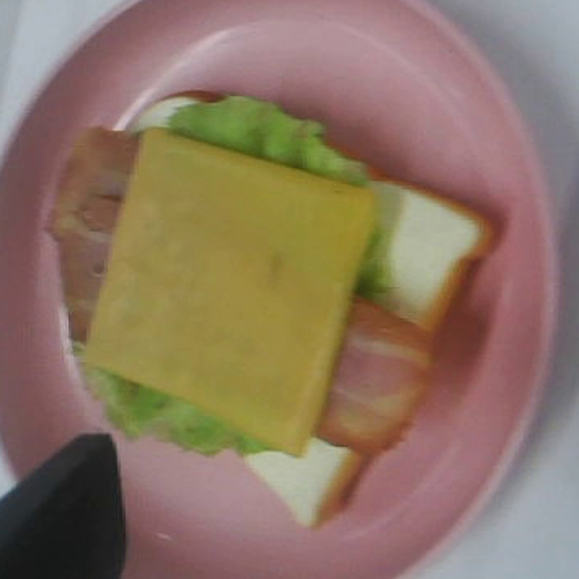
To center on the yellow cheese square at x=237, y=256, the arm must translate left.
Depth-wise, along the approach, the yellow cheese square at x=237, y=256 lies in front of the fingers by 124 millimetres.
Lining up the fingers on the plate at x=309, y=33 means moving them 9 millimetres to the left and 49 millimetres up.
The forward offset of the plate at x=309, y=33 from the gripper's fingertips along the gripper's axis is 174 millimetres.
